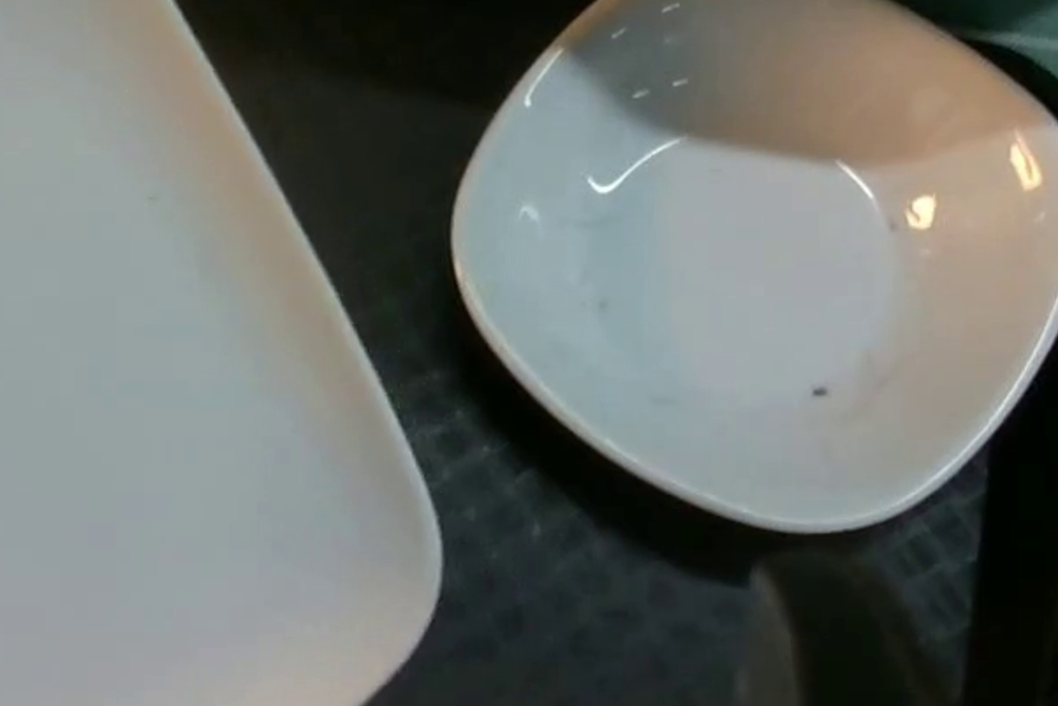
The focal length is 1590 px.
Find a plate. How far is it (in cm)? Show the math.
Pixel: (775, 210)
Edges: (525, 77), (1013, 402)
Size in the image = √((1013 − 525)² + (402 − 77)²) = 586 px
Actual size ≈ 12.6 cm
Depth = focal length × actual size ÷ size in the image = 1590 × 12.6 ÷ 586 = 34.2 cm
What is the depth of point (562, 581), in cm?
35.2
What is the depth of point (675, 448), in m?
0.345
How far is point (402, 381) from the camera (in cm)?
37.2
